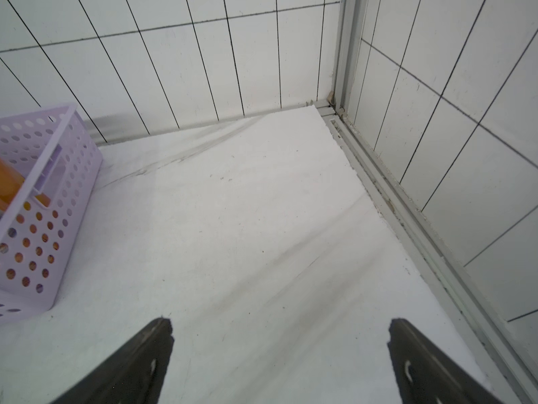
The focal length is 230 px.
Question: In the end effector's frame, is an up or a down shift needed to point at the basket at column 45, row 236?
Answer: down

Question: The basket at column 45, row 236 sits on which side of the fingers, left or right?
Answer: left

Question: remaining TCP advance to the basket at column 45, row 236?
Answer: 5.0 inches

